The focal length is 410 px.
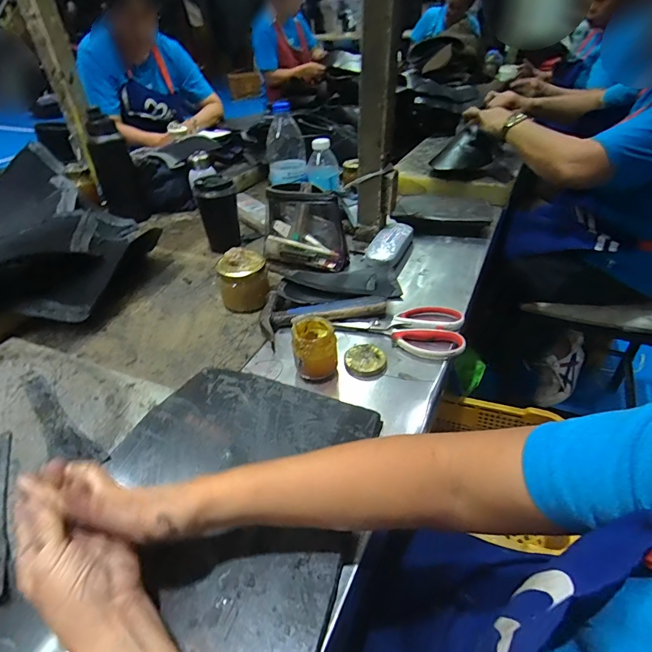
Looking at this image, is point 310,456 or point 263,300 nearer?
point 310,456

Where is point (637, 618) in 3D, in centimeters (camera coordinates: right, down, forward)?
(14.3, 13.4, 18.6)

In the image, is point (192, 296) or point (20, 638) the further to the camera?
point (192, 296)

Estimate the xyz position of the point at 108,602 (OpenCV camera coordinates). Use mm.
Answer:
(-143, 181, 266)

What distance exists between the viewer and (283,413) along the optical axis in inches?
18.27

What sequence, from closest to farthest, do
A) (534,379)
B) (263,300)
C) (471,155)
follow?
(263,300) < (471,155) < (534,379)

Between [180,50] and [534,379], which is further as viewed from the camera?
[180,50]

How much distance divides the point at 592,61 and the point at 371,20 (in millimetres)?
1724

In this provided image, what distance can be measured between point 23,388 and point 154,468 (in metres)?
0.245

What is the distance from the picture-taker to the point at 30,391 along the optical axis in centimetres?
51.3

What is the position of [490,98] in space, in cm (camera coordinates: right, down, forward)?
(41.4, -57.5, 102.2)

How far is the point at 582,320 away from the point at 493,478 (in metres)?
0.885

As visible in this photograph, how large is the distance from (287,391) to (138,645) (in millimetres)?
272

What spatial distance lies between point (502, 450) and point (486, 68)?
256.0 cm

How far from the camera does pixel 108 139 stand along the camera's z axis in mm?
936

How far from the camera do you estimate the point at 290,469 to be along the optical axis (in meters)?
0.325

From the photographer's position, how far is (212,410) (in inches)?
18.35

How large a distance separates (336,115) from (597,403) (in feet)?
4.622

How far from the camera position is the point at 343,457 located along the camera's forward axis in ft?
1.088

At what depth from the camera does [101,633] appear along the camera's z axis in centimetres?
25.4

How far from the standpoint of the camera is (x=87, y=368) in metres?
0.539

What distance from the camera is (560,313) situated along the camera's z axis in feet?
3.359

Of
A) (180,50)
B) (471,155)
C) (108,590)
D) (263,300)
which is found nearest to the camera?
(108,590)
